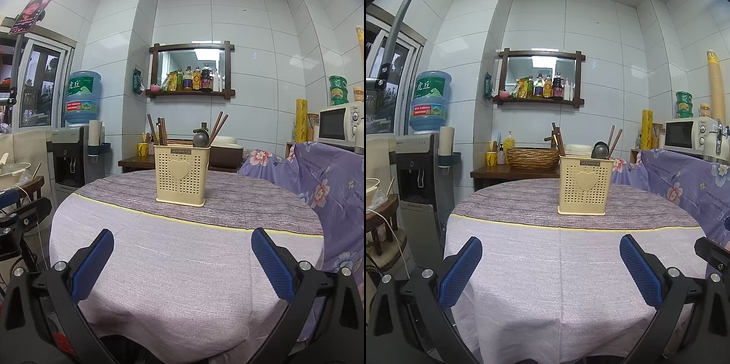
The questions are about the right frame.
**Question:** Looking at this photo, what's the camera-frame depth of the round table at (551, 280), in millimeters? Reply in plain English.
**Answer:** The round table at (551, 280) has a depth from the camera of 218 mm.

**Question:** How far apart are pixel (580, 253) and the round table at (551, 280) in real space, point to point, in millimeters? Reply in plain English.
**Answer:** distance from pixel (580, 253) to the round table at (551, 280) is roughly 90 mm

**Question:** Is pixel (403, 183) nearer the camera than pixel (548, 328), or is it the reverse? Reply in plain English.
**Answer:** Checking pixel (403, 183) against pixel (548, 328), the one with less depth is pixel (548, 328).

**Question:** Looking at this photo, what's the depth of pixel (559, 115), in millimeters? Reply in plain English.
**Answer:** The estimated depth of pixel (559, 115) from the camera is 1401 mm.

